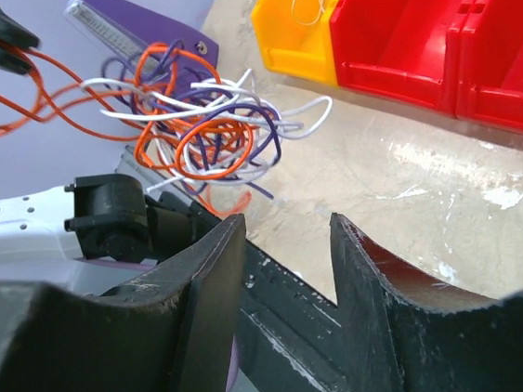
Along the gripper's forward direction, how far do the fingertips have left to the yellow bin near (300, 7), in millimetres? 344 mm
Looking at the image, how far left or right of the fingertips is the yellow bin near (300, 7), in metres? right by 0.014 m
